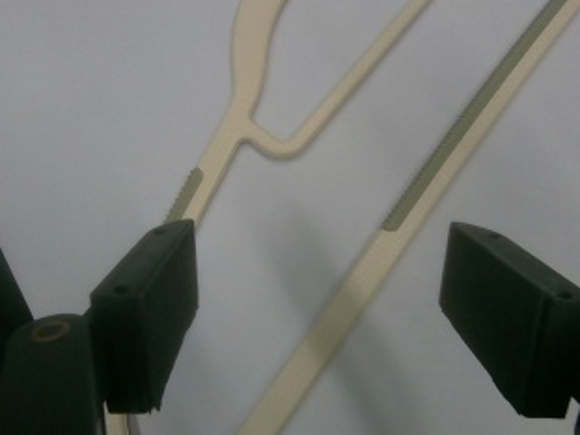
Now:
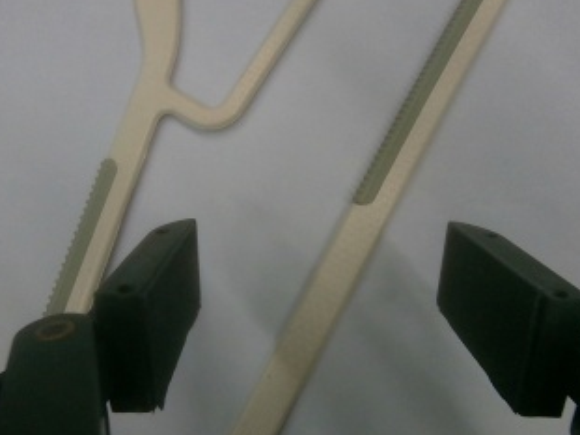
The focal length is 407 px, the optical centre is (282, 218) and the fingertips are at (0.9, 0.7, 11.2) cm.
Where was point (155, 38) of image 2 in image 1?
[244, 81]
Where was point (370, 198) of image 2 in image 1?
[395, 226]
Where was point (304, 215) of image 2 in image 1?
[342, 234]
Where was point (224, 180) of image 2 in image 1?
[283, 199]
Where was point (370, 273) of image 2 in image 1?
[387, 286]
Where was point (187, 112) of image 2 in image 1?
[262, 141]
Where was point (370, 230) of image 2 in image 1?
[393, 252]
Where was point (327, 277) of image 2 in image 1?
[352, 286]
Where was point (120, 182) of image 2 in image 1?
[204, 187]
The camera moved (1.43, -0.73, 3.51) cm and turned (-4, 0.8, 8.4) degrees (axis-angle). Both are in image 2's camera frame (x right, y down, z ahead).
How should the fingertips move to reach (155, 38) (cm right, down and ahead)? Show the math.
Same point in image 1: (244, 81)
Lens distortion: small
Corrected for the turn = (244, 81) rotated by (4, -0.8, -8.4) degrees = (215, 56)
Parallax in x = 215 − 155 = 60 px
Pixels from centre = 215 − 282 = -67 px
Depth = (focal length × move right − pixels from centre × move ahead) ÷ parallax = (407 × 1.43 − (-67) × 3.51) ÷ 60 = (582.01 − (-235.17)) ÷ 60 = 817.18 ÷ 60 = 13.6 cm
Right of the camera = (x − centre x) × depth ÷ focal length = (155 − 282) × 13.6 ÷ 407 = -4.2 cm
Down from the camera = (y − centre y) × depth ÷ focal length = (38 − 218) × 13.6 ÷ 407 = -6.0 cm
From the fingertips = (right, down, depth) − fingertips = (-4.2, -6.0, 13.6) − (0.9, 0.7, 11.2) = (-5.1, -6.7, 2.4) cm
Between the fingers? no
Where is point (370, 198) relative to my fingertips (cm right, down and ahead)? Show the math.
Same point in image 1: (395, 226)
Lens distortion: small
Corrected for the turn = (395, 226) rotated by (4, -0.8, -8.4) degrees = (387, 182)
Parallax in x = 387 − 370 = 17 px
Pixels from centre = 387 − 282 = 105 px
Depth = (focal length × move right − pixels from centre × move ahead) ÷ parallax = (407 × 1.43 − 105 × 3.51) ÷ 17 = (582.01 − 368.55) ÷ 17 = 213.46 ÷ 17 = 12.6 cm
Right of the camera = (x − centre x) × depth ÷ focal length = (370 − 282) × 12.6 ÷ 407 = 2.7 cm
Down from the camera = (y − centre y) × depth ÷ focal length = (198 − 218) × 12.6 ÷ 407 = -0.6 cm
From the fingertips = (right, down, depth) − fingertips = (2.7, -0.6, 12.6) − (0.9, 0.7, 11.2) = (1.8, -1.3, 1.4) cm
Between the fingers? no
